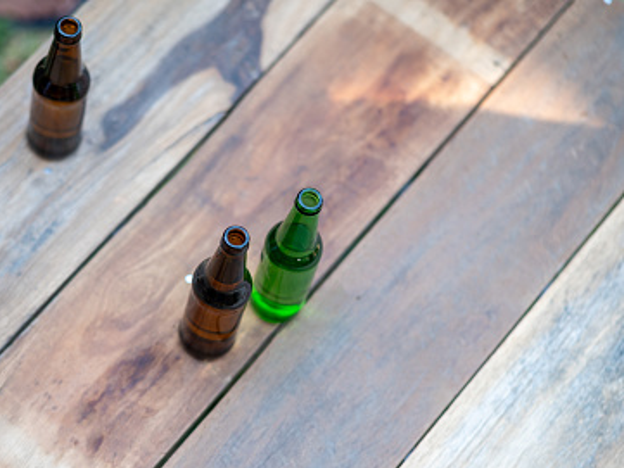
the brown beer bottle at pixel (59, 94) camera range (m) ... 1.533
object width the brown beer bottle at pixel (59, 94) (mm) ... 58
